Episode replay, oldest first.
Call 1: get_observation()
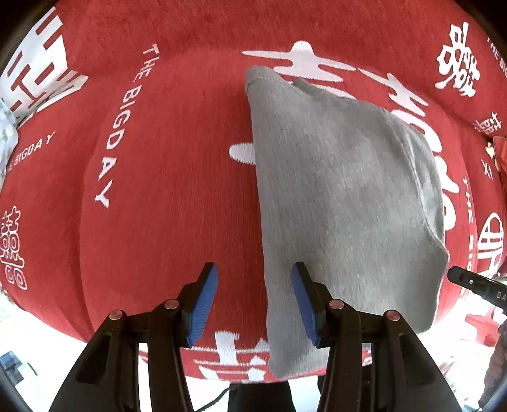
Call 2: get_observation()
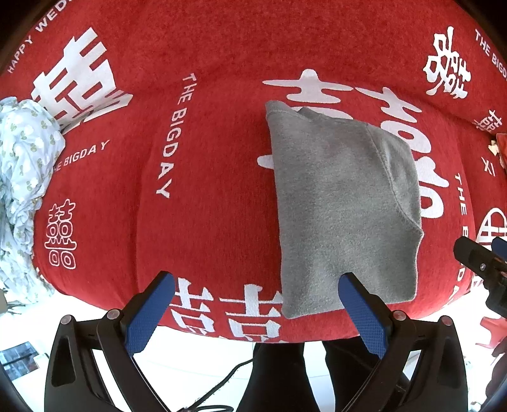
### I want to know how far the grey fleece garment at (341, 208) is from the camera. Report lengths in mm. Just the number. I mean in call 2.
221

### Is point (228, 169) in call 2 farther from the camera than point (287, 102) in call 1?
Yes.

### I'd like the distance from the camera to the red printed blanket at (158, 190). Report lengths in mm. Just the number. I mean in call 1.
190

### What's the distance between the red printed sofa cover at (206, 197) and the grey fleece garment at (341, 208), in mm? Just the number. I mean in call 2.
199

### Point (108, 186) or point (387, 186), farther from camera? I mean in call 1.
point (108, 186)

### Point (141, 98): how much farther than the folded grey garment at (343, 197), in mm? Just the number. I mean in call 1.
78

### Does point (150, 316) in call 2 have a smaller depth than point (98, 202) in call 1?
Yes.

